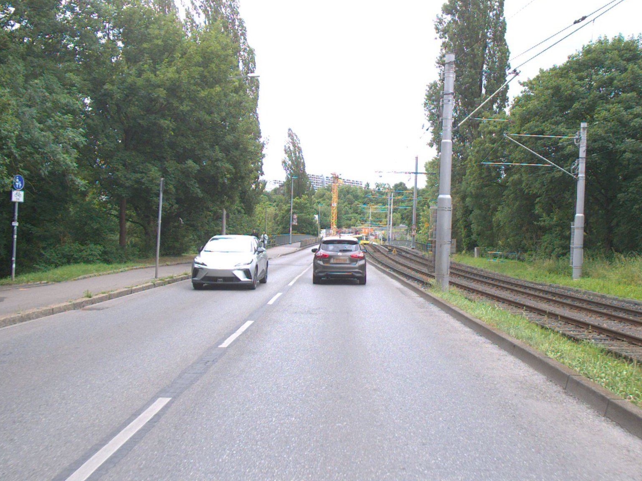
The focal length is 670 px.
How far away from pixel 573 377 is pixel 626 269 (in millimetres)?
22849

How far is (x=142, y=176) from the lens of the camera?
27827mm

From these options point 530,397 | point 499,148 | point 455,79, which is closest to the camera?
point 530,397

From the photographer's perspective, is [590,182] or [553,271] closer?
[553,271]

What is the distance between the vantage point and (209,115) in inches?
1177

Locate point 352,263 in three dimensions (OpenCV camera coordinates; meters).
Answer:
(0.98, 0.68, 21.09)

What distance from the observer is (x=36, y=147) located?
21.8 m

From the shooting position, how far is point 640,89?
34.0 m

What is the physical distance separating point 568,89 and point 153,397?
34568 millimetres

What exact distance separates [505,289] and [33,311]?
758 inches

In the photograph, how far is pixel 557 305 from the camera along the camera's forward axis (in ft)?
70.1

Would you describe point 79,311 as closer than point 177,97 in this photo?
Yes

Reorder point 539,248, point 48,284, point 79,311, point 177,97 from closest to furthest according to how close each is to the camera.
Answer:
point 79,311 → point 48,284 → point 177,97 → point 539,248

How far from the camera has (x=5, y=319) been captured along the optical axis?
11.3m

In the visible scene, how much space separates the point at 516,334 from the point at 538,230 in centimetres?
4390

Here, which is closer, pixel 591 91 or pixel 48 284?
pixel 48 284

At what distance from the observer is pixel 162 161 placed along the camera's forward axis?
30.2 meters

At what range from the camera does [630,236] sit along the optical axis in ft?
113

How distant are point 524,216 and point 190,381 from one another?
163ft

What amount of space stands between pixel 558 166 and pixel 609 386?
30.7 meters

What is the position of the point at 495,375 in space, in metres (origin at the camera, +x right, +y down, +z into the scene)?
(1.96, 1.45, 7.46)

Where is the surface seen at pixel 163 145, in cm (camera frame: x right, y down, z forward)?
(-685, -395, 2953)

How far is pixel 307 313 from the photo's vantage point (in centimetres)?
1342
